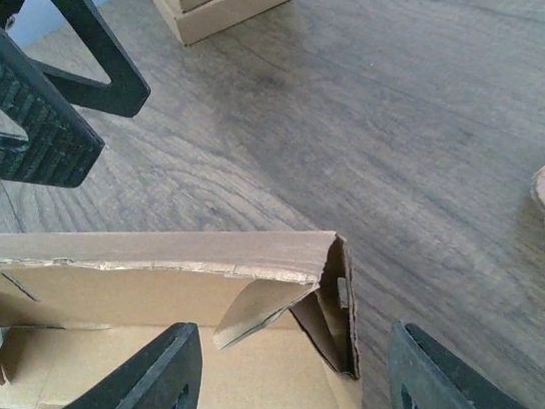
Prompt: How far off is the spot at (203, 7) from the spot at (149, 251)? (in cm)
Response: 35.0 cm

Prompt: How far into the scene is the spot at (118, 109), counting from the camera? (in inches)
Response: 6.4 in

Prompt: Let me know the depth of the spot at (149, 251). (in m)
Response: 0.129 m

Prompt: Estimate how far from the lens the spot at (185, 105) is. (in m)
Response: 0.363 m

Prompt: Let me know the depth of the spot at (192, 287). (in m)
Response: 0.190 m

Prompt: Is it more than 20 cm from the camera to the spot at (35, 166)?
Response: no

